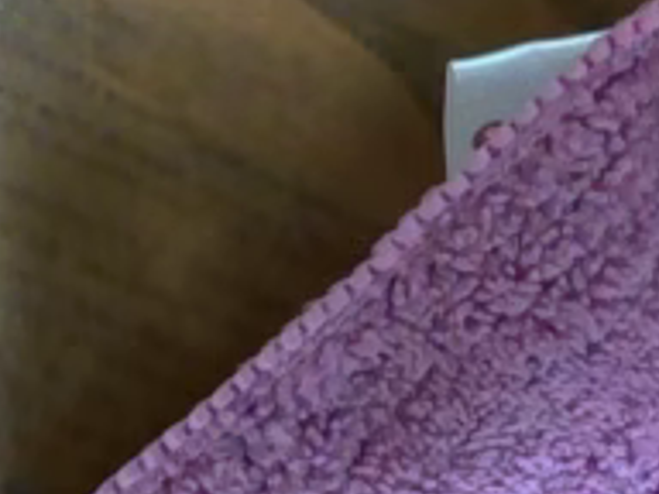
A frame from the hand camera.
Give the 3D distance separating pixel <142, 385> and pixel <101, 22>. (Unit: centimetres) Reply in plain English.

The Euclidean distance from pixel <142, 385> to pixel <101, 22> measures 4 cm.

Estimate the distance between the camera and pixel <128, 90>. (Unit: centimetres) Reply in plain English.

Along the camera's viewing axis, pixel <128, 90> is 10 cm out.

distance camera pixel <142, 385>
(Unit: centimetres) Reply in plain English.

Measured from the camera, pixel <142, 385> is 11 cm away.

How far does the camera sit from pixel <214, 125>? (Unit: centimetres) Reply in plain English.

The picture puts pixel <214, 125> at a depth of 11 cm.

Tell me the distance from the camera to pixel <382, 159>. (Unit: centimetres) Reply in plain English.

The estimated depth of pixel <382, 159> from the camera is 11 cm.

